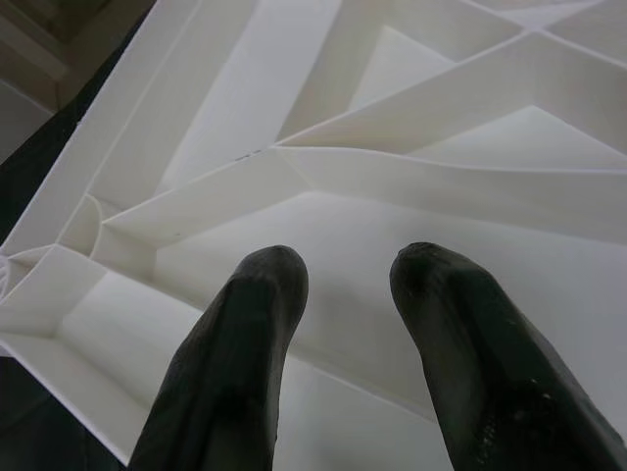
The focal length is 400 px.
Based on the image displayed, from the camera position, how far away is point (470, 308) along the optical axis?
0.07 m

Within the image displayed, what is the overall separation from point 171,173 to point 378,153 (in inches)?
4.71

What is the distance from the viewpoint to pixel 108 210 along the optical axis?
204 millimetres

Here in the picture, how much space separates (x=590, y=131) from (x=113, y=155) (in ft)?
0.68

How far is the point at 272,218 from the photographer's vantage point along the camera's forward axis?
6.44 inches

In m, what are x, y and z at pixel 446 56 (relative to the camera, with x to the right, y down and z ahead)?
(0.052, -0.070, 0.160)

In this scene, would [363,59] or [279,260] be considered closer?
[279,260]

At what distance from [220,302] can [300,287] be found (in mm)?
27

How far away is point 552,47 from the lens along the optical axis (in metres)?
0.12

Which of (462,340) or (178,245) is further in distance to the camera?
(178,245)

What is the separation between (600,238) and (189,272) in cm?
15.3

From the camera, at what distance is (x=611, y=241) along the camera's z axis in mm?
111

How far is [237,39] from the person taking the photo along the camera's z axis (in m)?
0.22

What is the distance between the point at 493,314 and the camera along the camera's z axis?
0.07 m

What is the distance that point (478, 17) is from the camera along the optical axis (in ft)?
0.44

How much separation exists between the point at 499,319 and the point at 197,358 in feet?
0.16

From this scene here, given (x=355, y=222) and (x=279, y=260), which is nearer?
(x=279, y=260)

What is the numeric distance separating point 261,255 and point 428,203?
68 millimetres

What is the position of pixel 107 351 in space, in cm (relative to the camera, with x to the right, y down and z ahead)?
(-9.3, 5.3, 17.9)

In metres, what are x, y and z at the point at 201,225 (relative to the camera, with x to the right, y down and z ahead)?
(-0.051, -0.003, 0.180)

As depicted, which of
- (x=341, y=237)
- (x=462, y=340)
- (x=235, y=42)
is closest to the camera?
(x=462, y=340)

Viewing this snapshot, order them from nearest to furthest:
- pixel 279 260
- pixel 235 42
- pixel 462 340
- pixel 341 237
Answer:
pixel 462 340
pixel 279 260
pixel 341 237
pixel 235 42

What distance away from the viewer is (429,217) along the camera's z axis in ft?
0.45
